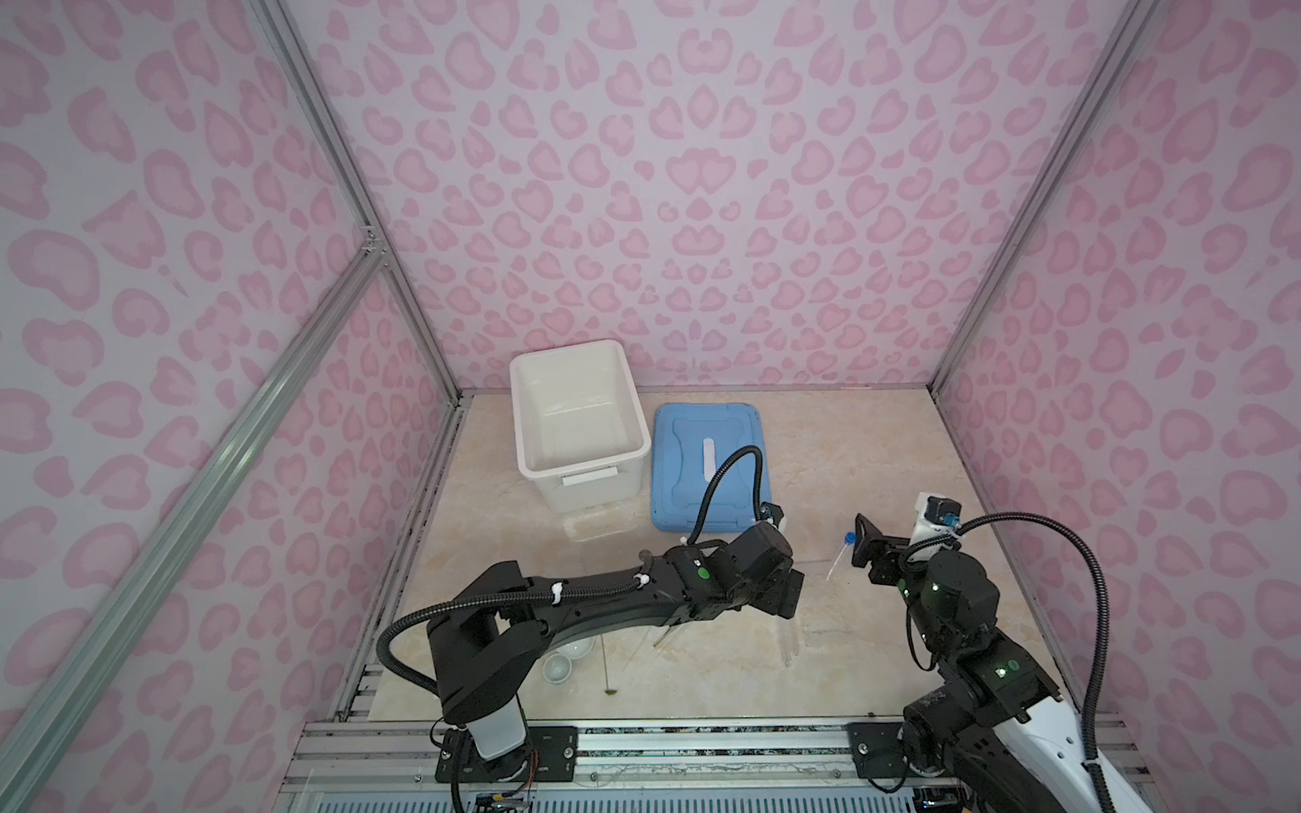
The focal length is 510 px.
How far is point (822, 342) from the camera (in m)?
1.174
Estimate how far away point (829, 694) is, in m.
0.807
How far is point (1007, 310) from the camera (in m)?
1.030
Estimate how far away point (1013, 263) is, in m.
0.977
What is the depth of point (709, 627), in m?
0.874
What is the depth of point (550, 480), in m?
0.878
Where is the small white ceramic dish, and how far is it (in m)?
(558, 668), 0.822 m
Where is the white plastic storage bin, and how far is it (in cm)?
(580, 429), 115.4 cm
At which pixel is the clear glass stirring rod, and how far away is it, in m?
(644, 637), 0.863 m
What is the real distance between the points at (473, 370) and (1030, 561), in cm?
125.3
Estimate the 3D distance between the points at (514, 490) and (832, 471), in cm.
67.3
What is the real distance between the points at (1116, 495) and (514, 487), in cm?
105.9
